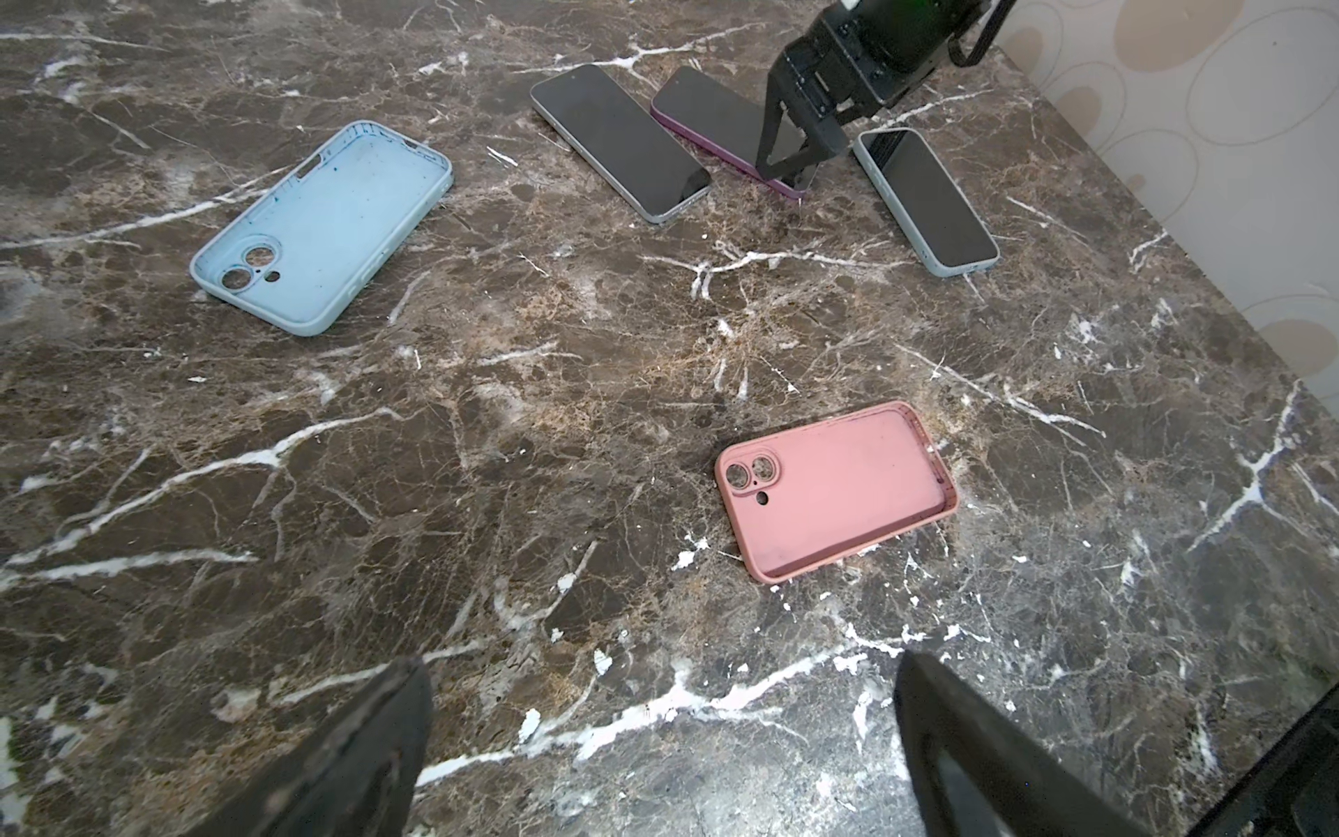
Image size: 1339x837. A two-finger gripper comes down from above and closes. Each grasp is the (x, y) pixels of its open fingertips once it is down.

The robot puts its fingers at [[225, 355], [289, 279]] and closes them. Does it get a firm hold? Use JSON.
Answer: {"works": true}

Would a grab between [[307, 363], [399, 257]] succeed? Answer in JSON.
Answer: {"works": false, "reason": "slips"}

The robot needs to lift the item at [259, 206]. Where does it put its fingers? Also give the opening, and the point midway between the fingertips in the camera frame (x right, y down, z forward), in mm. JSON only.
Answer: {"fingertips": [[271, 349], [361, 241]], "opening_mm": 80, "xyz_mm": [-198, -68, 270]}

